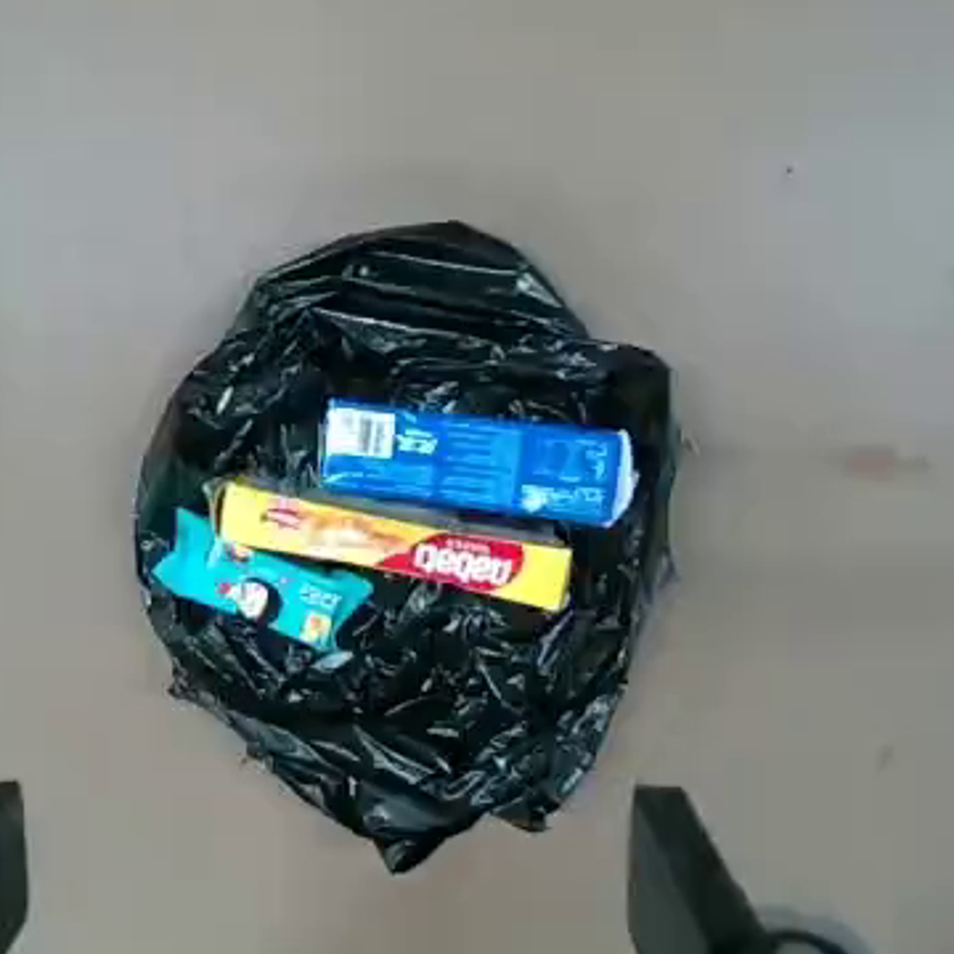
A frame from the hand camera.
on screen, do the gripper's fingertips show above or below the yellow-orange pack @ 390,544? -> below
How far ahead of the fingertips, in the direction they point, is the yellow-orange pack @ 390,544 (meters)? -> 0.422
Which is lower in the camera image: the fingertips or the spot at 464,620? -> the fingertips
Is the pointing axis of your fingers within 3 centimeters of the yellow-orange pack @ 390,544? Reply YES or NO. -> NO
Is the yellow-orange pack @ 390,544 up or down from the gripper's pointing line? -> down
